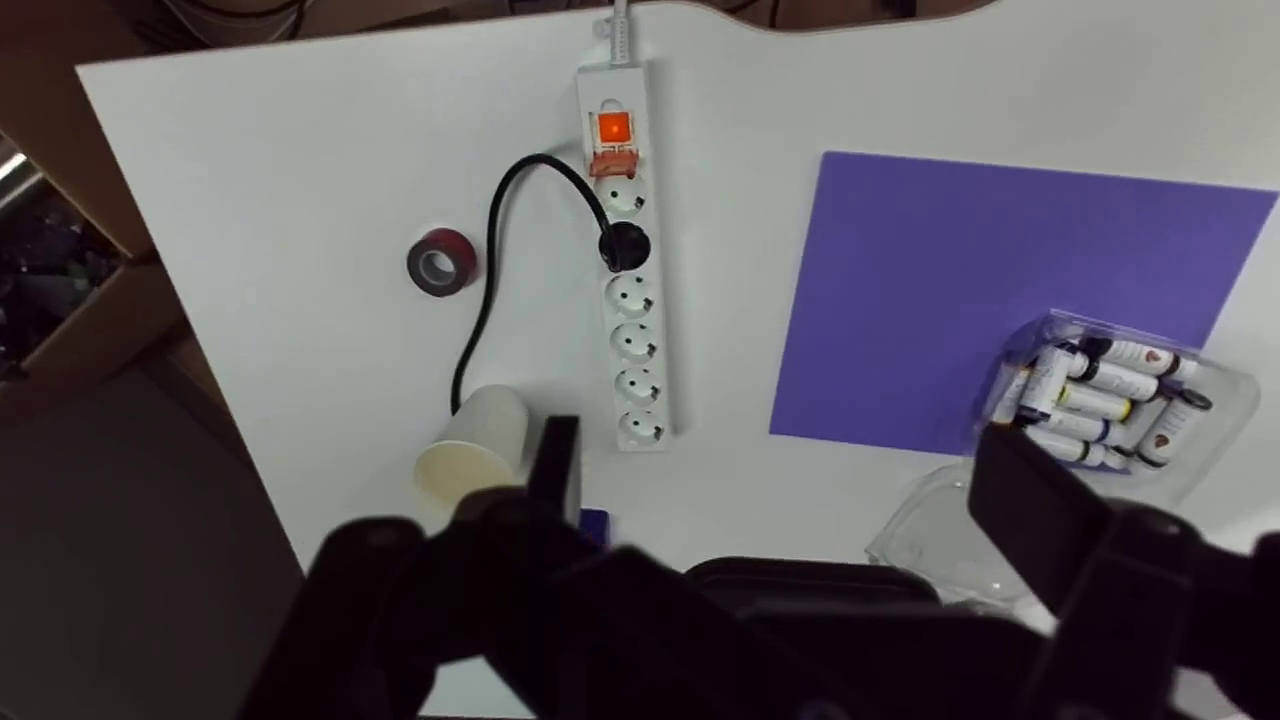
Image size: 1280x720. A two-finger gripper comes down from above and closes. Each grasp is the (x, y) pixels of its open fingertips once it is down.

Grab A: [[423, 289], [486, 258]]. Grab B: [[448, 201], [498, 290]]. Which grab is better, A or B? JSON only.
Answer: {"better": "A", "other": "slips"}

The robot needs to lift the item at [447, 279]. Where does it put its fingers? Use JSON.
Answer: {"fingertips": [[410, 230], [478, 288]]}

